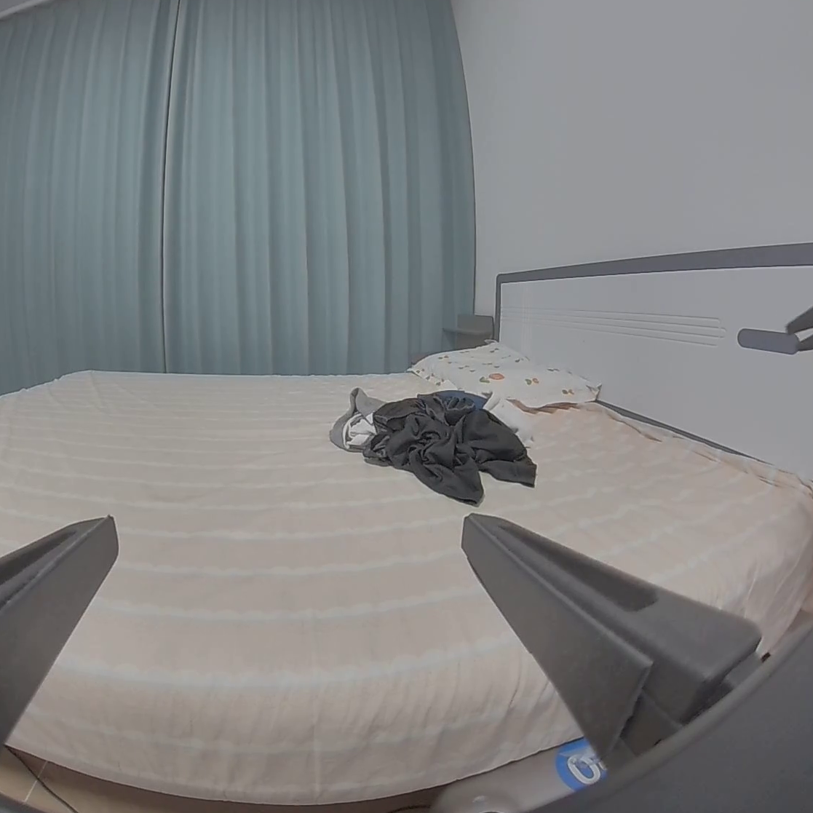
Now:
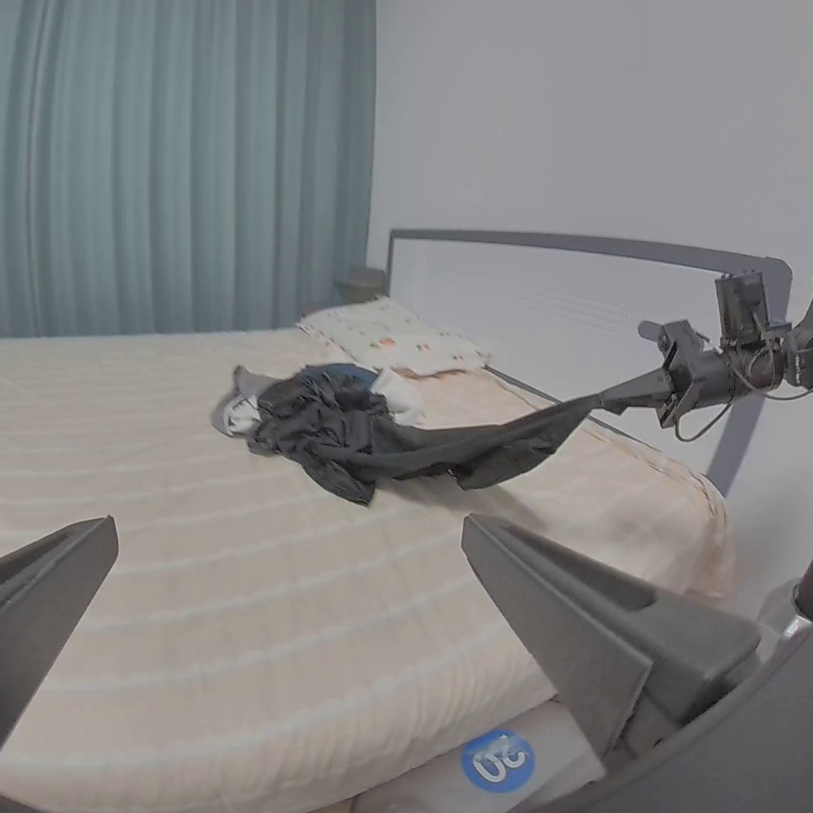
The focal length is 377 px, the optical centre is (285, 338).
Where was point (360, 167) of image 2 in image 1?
[464, 217]
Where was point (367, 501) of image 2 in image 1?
[475, 502]
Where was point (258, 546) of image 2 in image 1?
[372, 528]
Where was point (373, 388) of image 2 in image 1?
[481, 407]
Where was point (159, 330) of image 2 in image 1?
[277, 374]
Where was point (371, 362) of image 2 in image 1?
[481, 391]
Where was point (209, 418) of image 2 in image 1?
[328, 435]
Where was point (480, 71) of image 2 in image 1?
[565, 113]
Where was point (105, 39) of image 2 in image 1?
[226, 115]
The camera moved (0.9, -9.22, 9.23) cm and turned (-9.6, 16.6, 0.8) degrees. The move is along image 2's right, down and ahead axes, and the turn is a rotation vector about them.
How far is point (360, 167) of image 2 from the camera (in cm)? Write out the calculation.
In image 1: (464, 217)
Lens distortion: too large to triangulate
Depth ≈ 188.5 cm
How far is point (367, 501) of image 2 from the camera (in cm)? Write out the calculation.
In image 1: (475, 502)
Lens distortion: too large to triangulate
Depth ≈ 55.2 cm
